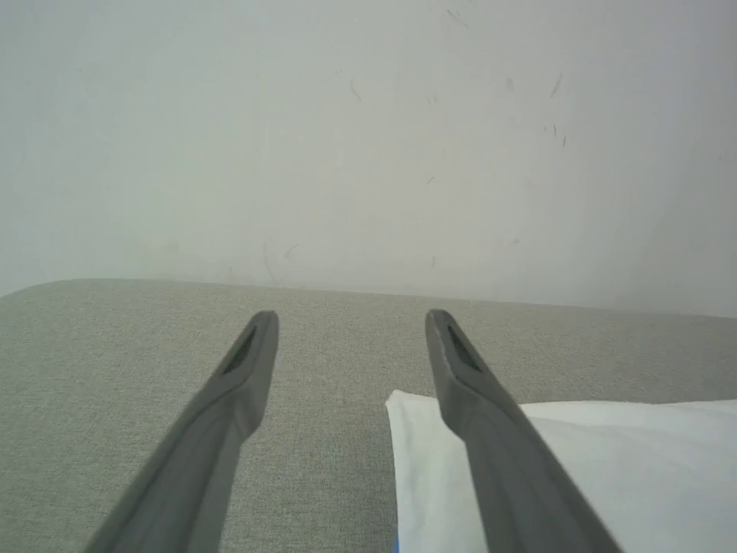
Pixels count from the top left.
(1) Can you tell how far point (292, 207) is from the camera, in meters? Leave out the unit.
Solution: 0.562
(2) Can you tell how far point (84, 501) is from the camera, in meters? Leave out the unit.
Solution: 0.205
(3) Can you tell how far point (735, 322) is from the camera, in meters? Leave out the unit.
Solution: 0.438
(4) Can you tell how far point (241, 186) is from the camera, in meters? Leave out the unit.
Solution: 0.541
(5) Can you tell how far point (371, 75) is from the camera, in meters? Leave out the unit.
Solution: 0.476
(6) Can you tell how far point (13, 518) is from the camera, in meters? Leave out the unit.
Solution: 0.193
